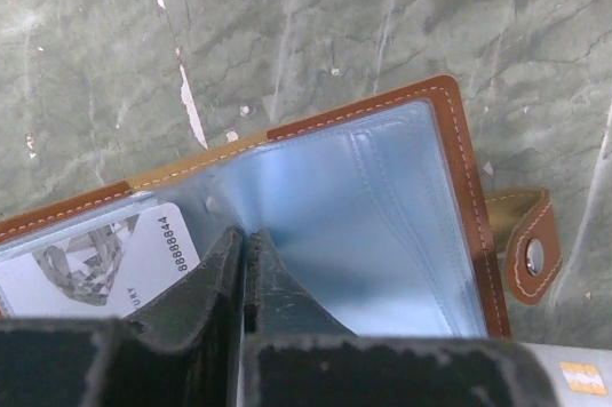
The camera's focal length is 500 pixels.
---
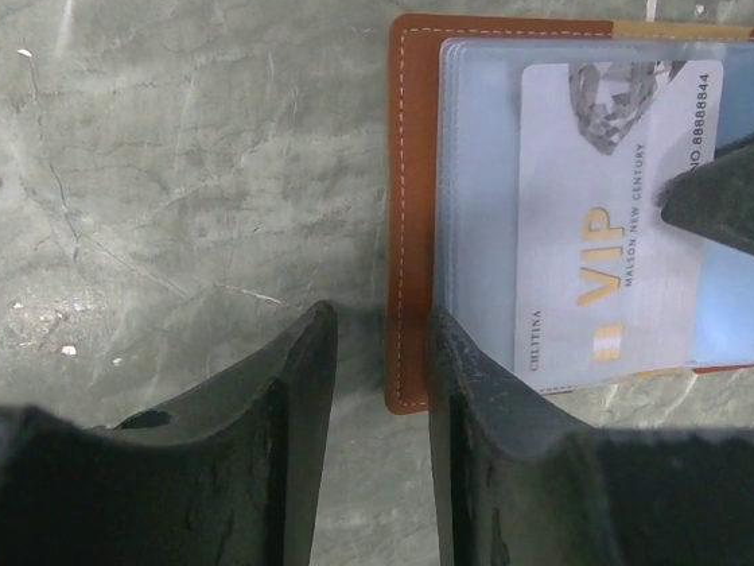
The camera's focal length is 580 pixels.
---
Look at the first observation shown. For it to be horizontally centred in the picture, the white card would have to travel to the right.
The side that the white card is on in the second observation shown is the right.
